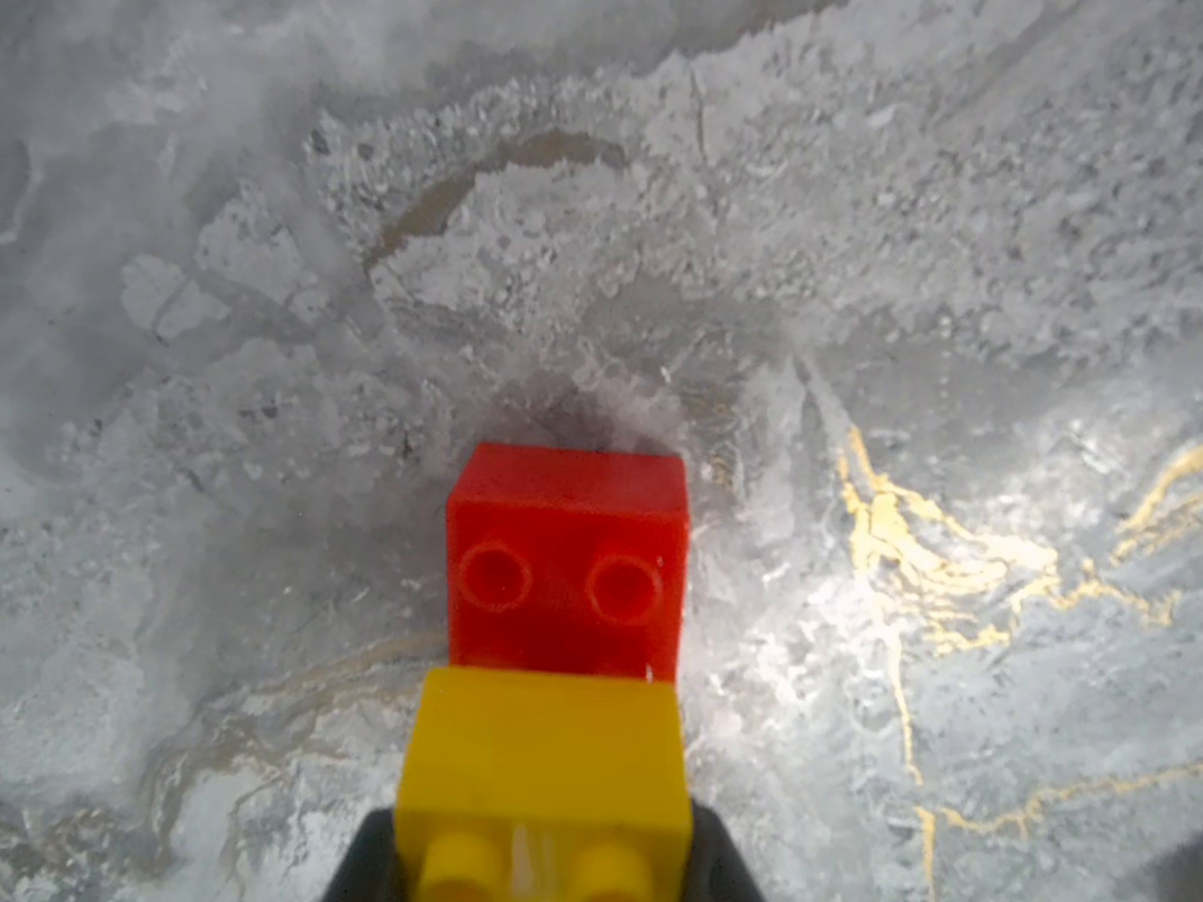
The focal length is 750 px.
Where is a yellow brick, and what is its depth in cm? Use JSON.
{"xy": [546, 809], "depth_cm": 8.5}
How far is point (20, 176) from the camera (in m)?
0.111
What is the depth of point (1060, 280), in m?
0.102
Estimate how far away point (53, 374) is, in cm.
11.9
